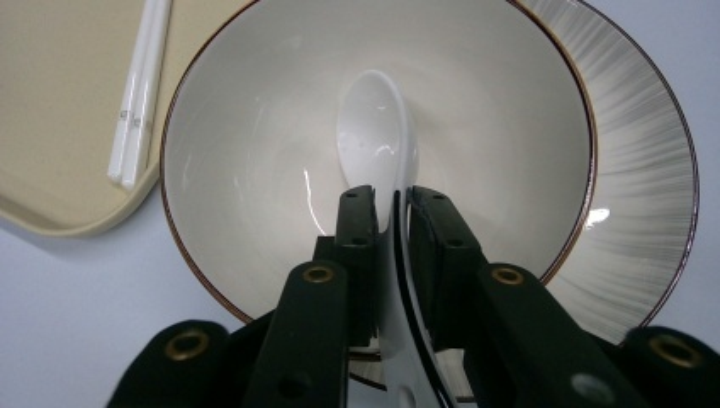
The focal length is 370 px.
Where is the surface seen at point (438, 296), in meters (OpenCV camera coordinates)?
(0.017, 0.020, 0.078)

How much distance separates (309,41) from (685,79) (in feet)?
0.69

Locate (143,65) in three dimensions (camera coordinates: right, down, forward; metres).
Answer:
(-0.128, -0.082, 0.218)

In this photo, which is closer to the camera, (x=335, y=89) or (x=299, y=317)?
(x=299, y=317)

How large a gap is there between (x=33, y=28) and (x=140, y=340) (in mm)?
209

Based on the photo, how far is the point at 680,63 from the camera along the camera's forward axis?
21.2 centimetres

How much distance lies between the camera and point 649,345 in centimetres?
5.7

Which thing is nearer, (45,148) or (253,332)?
(253,332)

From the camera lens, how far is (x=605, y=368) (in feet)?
0.16

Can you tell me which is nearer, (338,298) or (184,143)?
(338,298)

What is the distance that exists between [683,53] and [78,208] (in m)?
0.36

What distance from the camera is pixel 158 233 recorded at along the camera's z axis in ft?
0.65

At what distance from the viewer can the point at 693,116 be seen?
0.20 meters

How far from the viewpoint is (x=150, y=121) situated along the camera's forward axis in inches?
8.32

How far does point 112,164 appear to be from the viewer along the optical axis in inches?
7.95

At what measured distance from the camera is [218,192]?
17.1 cm

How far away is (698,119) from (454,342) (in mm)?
217
